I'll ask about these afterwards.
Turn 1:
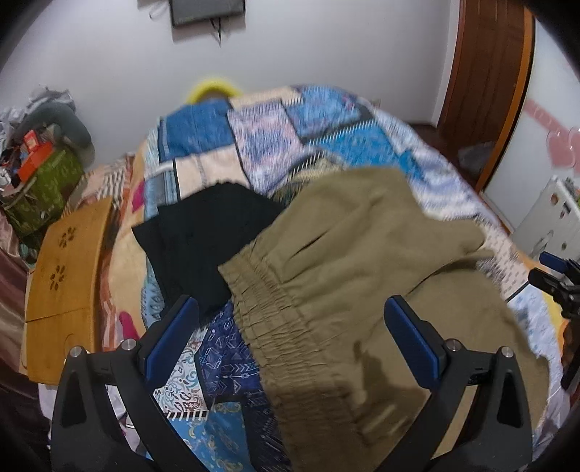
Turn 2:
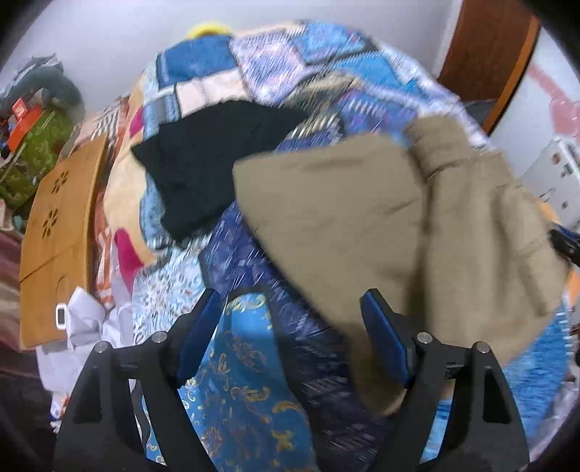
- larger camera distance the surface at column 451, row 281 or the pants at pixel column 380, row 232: The pants at pixel column 380, row 232
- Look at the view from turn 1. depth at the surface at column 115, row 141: 0.993 meters
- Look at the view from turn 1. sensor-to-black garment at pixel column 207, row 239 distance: 0.364 meters
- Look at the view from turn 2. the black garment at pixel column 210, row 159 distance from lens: 0.307 meters
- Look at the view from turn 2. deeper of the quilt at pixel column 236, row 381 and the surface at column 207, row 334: The quilt at pixel column 236, row 381
